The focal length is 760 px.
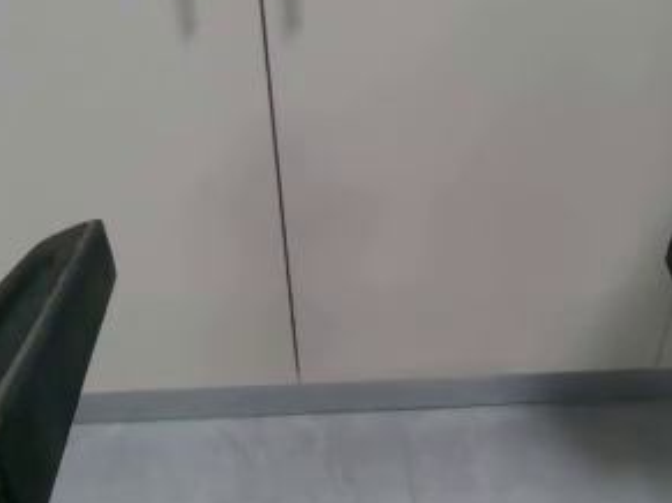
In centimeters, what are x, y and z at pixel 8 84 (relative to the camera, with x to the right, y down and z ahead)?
(-27.3, -13.9, 62.9)

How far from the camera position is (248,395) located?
0.94m

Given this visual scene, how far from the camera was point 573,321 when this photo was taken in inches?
32.84

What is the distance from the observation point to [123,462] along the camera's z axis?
0.92 meters

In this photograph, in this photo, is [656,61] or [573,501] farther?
[573,501]

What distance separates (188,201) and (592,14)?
1.276ft

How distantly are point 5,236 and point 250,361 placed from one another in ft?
0.95

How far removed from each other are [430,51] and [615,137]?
195 mm

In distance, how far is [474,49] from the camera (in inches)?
24.82

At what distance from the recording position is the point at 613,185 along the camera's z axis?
0.72 meters

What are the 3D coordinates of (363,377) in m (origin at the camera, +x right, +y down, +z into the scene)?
(0.031, 0.146, 0.875)

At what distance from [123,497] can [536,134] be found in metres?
0.62

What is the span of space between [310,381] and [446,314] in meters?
0.18

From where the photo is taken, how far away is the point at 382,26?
2.022 feet

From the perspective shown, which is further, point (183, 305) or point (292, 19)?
point (183, 305)

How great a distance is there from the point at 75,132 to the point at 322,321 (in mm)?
321

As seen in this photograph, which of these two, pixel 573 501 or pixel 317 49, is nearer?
pixel 317 49

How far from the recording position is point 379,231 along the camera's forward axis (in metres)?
0.74

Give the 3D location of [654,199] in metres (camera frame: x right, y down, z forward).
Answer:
(0.310, -0.050, 0.733)

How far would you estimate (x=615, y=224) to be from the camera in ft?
2.46

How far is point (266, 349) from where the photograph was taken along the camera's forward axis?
2.763 ft
